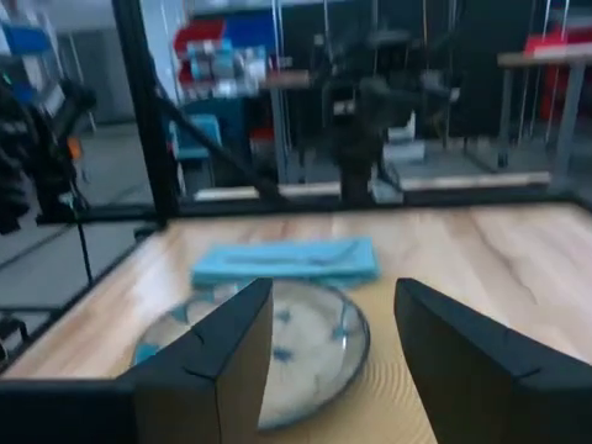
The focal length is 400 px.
<question>What distance is the surface at <491, 117> from the camera at, in centimeters? A rough figure will do.</question>
<answer>Looks like 351 cm.</answer>
<question>What distance is the surface at <543, 341> from the camera at, in centimeters? A rough figure will do.</question>
<answer>Looks like 37 cm.</answer>
<question>What distance is the surface at <231, 350> from the camera at, in centimeters? A rough figure will do.</question>
<answer>Looks like 6 cm.</answer>
<question>What distance is the surface at <560, 183> from the camera at, in centimeters? A rough figure will do.</question>
<answer>Looks like 73 cm.</answer>
<question>What distance is the surface at <238, 279> from the camera at, in centimeters? A rough figure will do.</question>
<answer>Looks like 50 cm.</answer>
